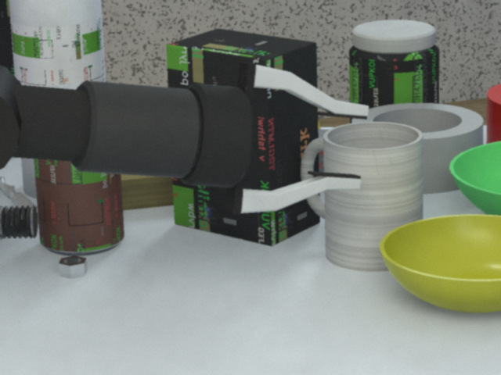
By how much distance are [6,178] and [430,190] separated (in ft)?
1.223

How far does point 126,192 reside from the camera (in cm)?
144.4

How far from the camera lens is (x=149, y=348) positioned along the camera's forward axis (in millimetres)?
1173

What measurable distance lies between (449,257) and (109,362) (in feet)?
0.915

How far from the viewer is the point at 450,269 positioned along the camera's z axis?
1277mm

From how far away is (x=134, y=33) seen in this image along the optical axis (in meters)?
4.349

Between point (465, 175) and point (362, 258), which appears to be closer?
point (362, 258)

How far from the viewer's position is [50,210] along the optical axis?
1339 mm

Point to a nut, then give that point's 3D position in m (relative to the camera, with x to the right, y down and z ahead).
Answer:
(73, 266), at (-0.131, 0.059, 1.300)

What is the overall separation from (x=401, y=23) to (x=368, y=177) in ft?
1.200

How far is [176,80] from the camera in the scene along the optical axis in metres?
1.367

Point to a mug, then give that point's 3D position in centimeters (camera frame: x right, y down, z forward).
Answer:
[377, 193], at (9.3, 0.4, 127.7)

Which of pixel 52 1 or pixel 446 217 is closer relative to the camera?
pixel 446 217

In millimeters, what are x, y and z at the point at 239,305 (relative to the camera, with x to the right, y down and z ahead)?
(-7, 84, 1241)

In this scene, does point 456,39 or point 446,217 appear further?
point 456,39

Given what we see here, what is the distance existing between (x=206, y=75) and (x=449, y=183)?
0.247 m

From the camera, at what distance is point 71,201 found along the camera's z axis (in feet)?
4.362

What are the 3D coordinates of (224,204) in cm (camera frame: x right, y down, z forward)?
(-2.1, 1.3, 137.2)

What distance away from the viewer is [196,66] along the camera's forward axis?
4.432 feet
